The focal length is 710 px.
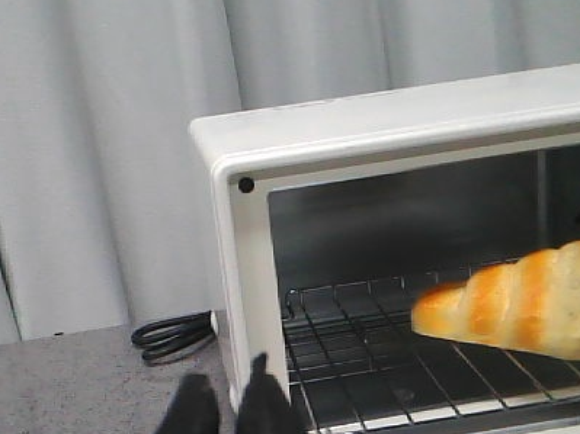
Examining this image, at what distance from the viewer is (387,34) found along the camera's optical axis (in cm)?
70.9

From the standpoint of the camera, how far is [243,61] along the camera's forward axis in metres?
0.682

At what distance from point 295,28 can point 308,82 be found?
49 millimetres

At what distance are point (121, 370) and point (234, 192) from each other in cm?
30.2

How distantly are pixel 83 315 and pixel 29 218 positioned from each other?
10.8cm

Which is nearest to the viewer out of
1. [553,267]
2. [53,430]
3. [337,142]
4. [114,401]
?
[337,142]

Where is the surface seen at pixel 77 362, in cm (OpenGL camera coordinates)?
(-18.3, -12.5, -60.5)

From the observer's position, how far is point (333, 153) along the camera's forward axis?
339mm

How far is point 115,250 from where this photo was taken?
684mm

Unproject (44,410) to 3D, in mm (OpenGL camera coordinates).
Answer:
(-187, -147, -532)

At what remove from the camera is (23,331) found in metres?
0.663

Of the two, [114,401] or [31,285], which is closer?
[114,401]

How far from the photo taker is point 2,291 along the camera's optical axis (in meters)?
0.654

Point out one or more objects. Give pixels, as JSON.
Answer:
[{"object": "black cable", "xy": [175, 334]}]

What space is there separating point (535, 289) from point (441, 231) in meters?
0.144

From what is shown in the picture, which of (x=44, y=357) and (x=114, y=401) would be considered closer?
(x=114, y=401)

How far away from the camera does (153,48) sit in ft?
2.117

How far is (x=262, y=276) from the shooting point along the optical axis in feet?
1.137
